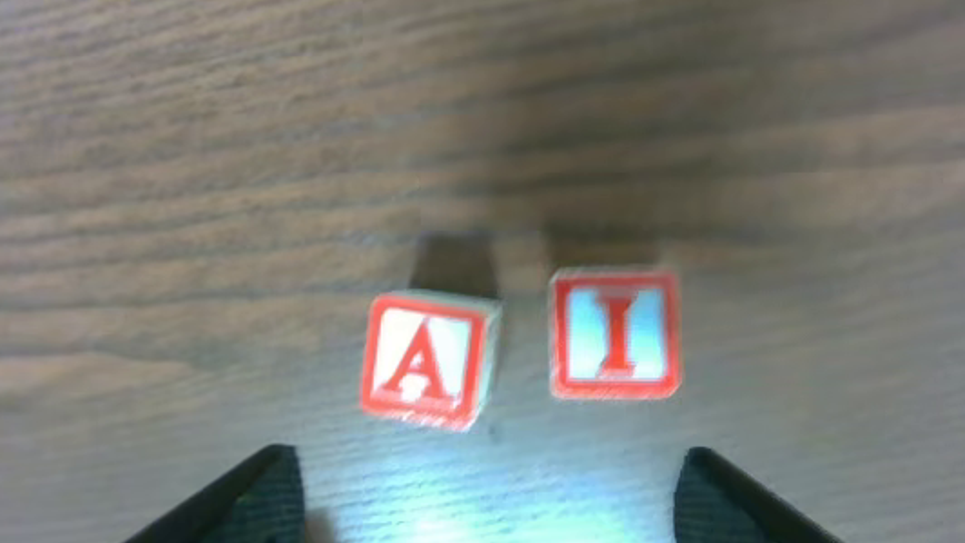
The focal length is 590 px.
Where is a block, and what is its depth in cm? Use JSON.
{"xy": [614, 306], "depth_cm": 14.2}
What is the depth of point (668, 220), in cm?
16.9
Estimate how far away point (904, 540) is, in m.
0.161
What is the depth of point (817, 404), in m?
0.164
